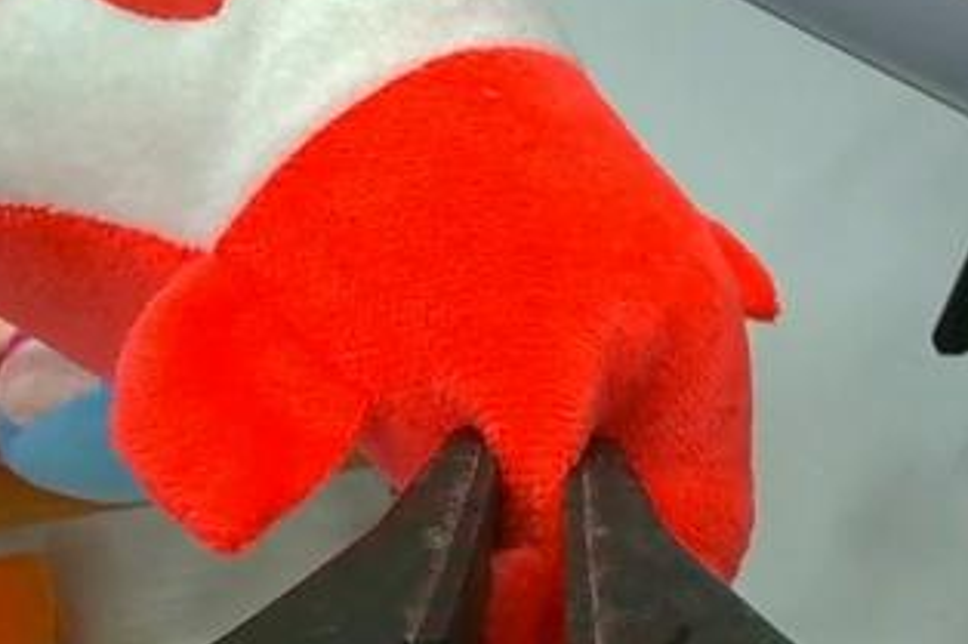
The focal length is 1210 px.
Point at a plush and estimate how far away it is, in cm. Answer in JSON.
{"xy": [183, 69], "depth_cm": 16.1}
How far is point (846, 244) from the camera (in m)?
0.706
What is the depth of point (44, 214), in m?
0.169
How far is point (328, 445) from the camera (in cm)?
14.9
